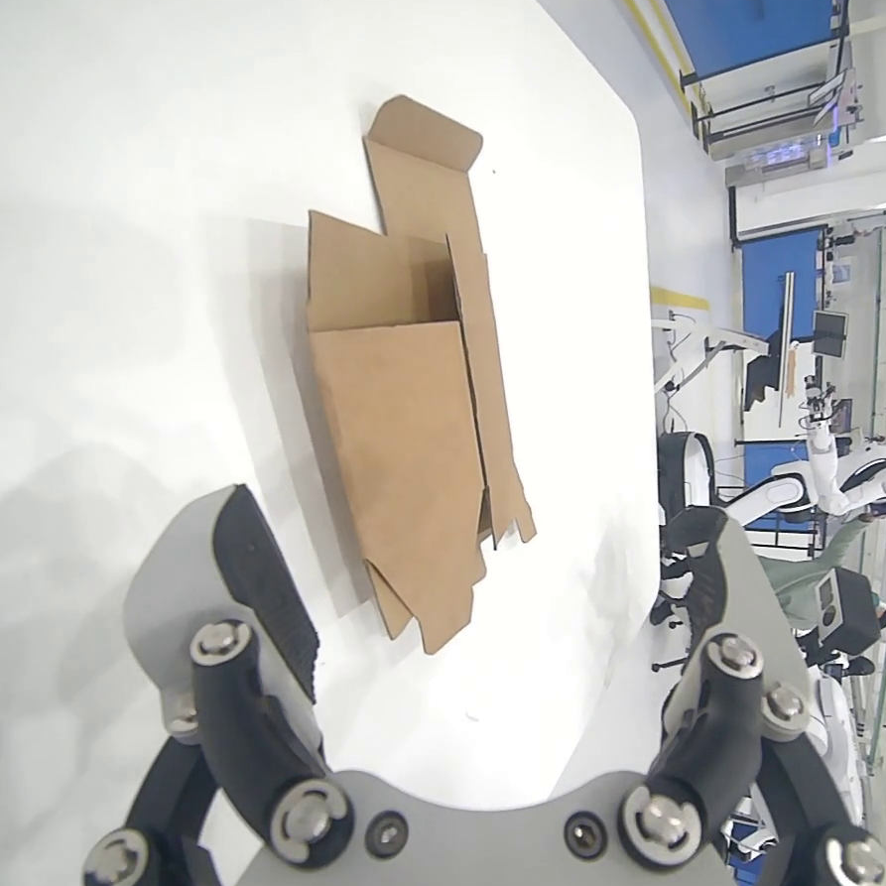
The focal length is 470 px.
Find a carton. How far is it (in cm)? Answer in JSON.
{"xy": [403, 335], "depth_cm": 18.2}
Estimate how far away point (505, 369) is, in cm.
30.4
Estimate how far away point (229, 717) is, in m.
0.07
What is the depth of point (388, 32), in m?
0.20
